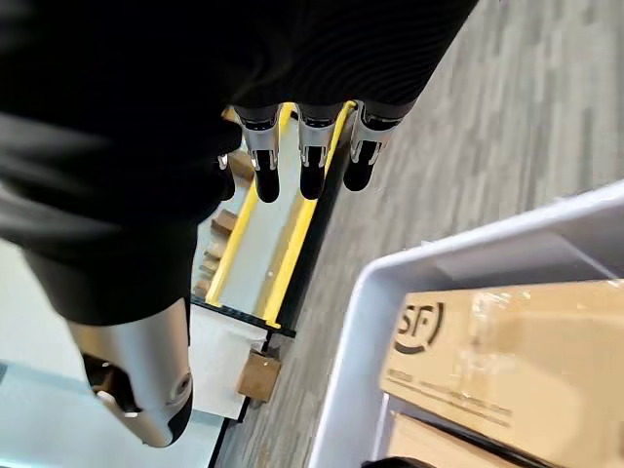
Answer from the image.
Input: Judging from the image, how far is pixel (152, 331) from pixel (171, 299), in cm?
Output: About 0.8 centimetres.
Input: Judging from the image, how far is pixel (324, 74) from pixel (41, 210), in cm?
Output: About 6.5 centimetres.
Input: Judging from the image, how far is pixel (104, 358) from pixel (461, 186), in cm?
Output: About 126.1 centimetres.
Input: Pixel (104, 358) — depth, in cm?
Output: About 6.7 centimetres.
